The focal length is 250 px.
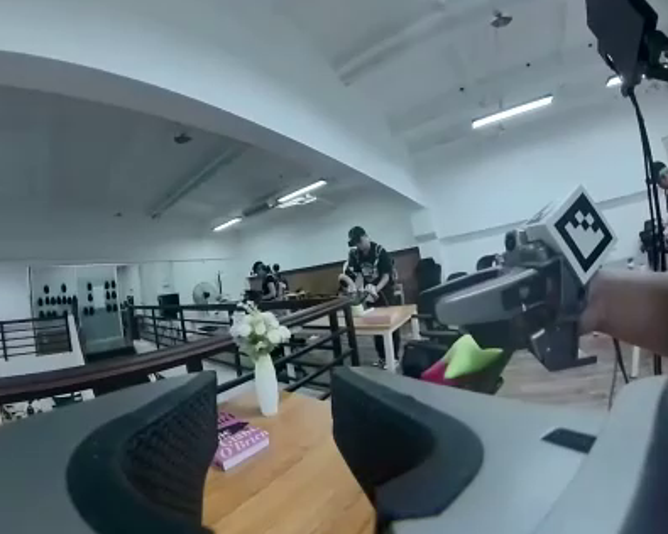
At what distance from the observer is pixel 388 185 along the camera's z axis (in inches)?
120.72

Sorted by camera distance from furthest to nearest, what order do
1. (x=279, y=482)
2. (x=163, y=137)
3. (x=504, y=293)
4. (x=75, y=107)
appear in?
1. (x=163, y=137)
2. (x=75, y=107)
3. (x=279, y=482)
4. (x=504, y=293)

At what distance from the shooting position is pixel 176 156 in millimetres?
3232

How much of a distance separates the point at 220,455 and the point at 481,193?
198.44 inches

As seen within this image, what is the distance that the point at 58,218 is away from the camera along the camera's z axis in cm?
312.2

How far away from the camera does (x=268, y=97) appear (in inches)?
56.07

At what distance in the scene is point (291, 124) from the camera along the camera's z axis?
5.242 ft

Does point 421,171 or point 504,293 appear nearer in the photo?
point 504,293

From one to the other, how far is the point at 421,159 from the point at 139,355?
5.089m

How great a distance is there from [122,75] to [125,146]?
2.900 metres

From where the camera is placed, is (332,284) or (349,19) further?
(332,284)

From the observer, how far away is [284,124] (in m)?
1.526

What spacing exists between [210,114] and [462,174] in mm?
4480

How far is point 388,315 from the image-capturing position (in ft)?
6.784

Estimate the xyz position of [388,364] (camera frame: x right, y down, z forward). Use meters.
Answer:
(0.430, 0.744, 1.962)

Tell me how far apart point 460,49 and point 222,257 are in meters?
5.565

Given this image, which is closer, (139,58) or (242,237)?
(139,58)

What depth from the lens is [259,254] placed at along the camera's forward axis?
559.8cm

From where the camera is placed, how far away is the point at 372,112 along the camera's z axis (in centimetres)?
322.0

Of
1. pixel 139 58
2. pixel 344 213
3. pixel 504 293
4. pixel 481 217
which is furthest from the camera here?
pixel 344 213

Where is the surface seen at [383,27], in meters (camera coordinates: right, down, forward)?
(0.643, -2.399, 2.042)

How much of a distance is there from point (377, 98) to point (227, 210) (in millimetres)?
4159

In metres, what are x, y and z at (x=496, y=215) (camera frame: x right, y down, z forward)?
(2.853, -0.837, 4.247)
